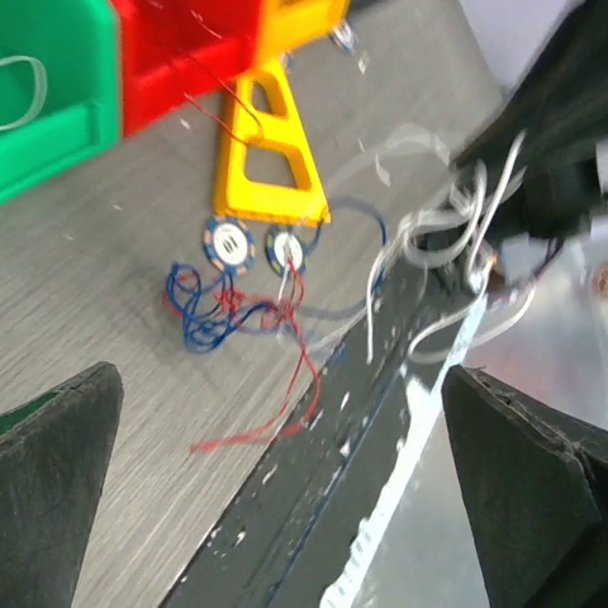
I need the approach-axis distance from the fingertips to the yellow bin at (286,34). Measure in centimetres. Tell me briefly. Roughly 30.1 cm ahead of the tips.
How far should you strafe to line up with the yellow bin in centimetres? Tell me briefly. 0.5 cm to the left or so.
